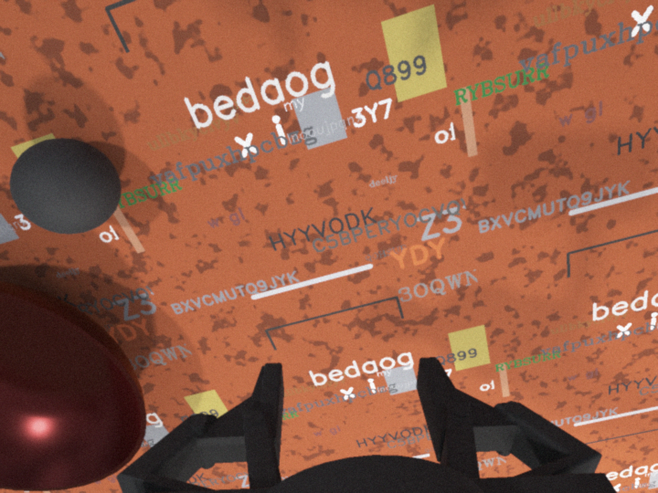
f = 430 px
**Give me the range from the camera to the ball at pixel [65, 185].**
That's 6.9 in.

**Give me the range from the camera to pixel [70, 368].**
That's 10.8 in.

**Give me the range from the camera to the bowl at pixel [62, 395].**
That's 11.3 in.

